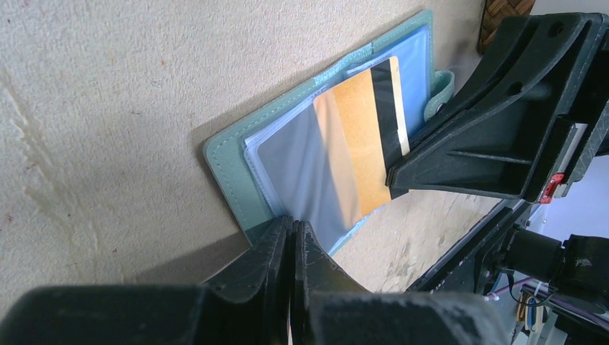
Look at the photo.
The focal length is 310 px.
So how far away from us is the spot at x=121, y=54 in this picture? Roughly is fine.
~9 centimetres
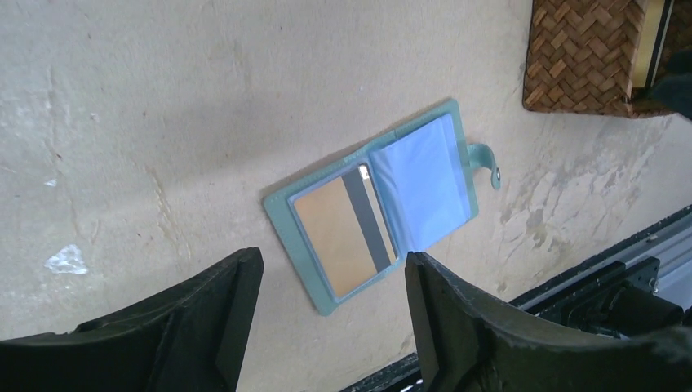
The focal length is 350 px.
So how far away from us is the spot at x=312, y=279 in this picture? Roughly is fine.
~25 centimetres
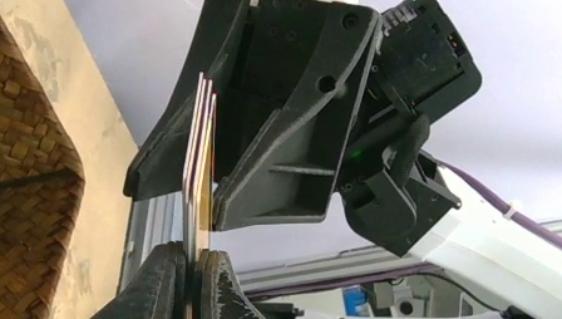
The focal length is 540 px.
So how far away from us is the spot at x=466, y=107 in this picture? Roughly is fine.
~68 centimetres
